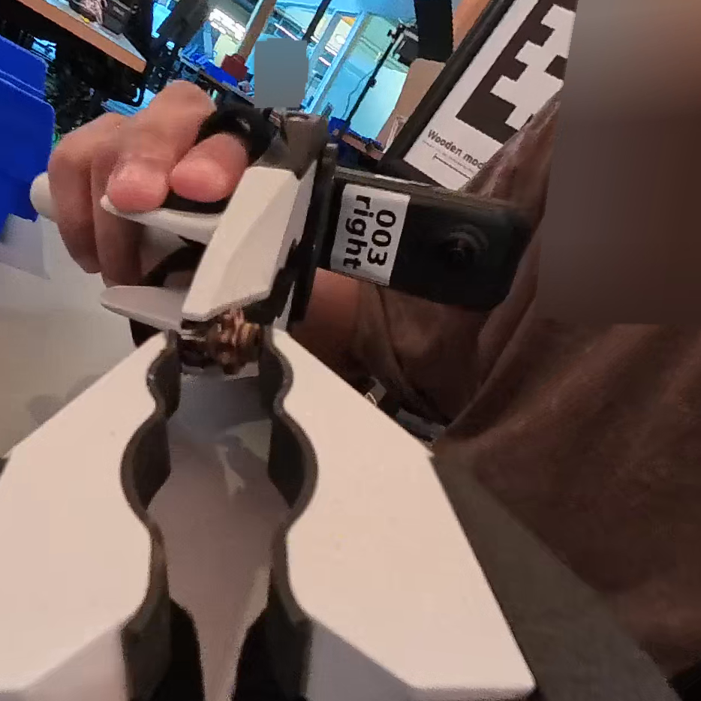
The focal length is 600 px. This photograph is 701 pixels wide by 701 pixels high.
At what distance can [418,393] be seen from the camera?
462mm

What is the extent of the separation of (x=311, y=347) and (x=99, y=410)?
38.7 cm

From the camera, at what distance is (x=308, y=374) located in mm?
117

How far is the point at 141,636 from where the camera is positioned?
0.208 ft

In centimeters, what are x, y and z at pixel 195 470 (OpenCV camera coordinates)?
(-8.3, 6.3, 30.5)

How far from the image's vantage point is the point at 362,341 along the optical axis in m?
0.477

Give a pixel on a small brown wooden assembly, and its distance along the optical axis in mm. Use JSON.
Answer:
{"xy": [221, 344], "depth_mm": 140}

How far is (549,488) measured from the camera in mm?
340

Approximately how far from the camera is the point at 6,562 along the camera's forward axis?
0.223ft

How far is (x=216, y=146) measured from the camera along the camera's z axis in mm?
194

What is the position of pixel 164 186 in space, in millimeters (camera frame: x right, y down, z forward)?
(-57, -49, 178)

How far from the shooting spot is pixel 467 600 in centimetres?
7.5
